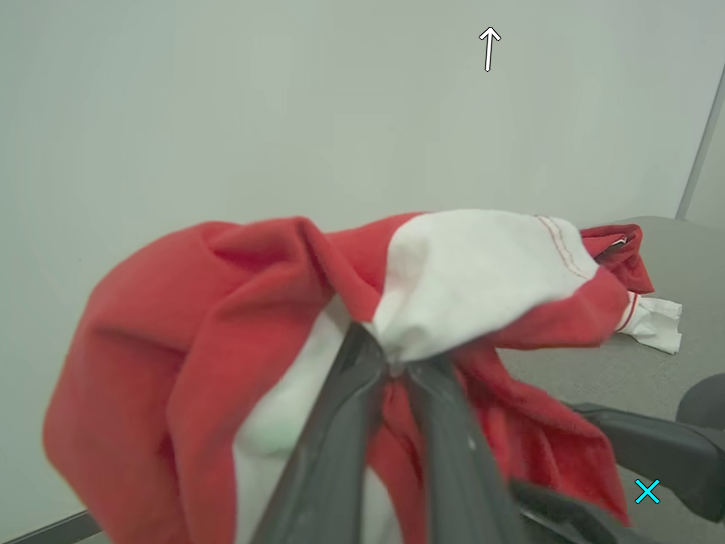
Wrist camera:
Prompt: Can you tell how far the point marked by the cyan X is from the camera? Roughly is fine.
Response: 0.35 m.

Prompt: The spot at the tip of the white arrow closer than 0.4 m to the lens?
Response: No.

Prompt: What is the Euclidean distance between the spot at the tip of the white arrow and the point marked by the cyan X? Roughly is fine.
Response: 0.74 m.

